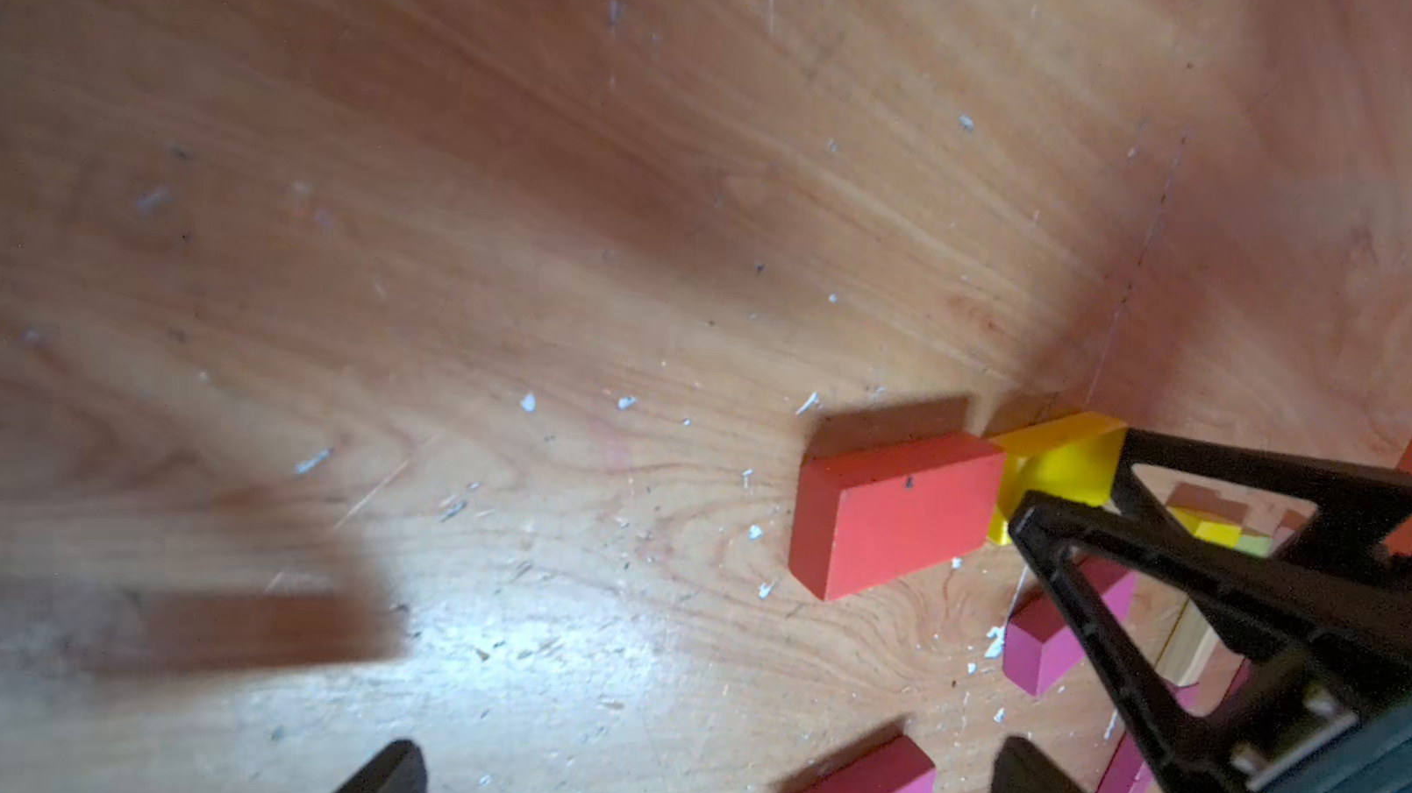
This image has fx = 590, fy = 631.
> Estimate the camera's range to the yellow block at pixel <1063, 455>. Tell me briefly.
Somewhere near 7.1 inches.
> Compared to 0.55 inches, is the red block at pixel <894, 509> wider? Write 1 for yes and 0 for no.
1
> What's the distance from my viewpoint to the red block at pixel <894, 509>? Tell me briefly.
Somewhere near 5.6 inches.
